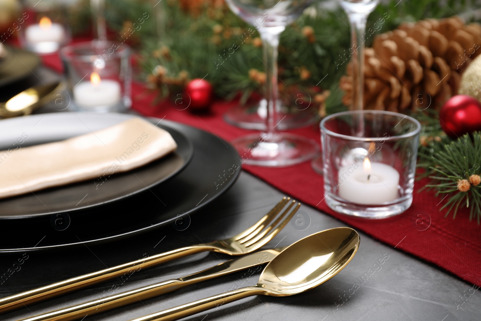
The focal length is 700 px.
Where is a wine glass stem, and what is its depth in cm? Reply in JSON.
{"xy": [358, 66], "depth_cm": 48.7}
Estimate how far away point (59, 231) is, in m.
0.379
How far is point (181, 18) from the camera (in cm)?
78.4
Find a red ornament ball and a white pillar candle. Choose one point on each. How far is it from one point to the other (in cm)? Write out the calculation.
Red ornament ball: at (199, 94), depth ~ 60.0 cm
White pillar candle: at (368, 183), depth ~ 41.1 cm
Gap in the image plane ~ 13.2 cm
Depth gap = 60.0 - 41.1 = 18.9 cm
Total distance = sqrt(gap in the image plane**2 + depth gap**2) = sqrt(13.2**2 + 18.9**2) = 23.1 cm
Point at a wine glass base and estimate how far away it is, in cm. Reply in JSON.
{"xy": [260, 114], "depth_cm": 60.8}
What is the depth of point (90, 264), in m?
0.378
